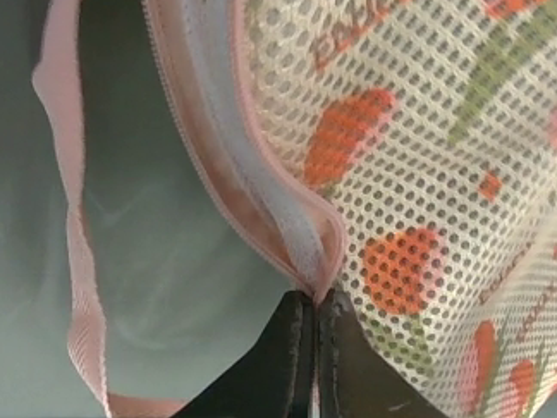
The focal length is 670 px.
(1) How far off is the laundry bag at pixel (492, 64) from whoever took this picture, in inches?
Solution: 5.5 inches.
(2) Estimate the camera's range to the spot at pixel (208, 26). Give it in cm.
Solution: I'd say 10.8 centimeters.
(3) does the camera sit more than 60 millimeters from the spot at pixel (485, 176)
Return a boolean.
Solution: True
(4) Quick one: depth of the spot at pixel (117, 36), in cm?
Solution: Approximately 12.6 centimeters.
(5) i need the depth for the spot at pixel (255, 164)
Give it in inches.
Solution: Its depth is about 4.8 inches.
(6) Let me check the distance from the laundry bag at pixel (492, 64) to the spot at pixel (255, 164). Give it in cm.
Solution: About 5.7 centimeters.
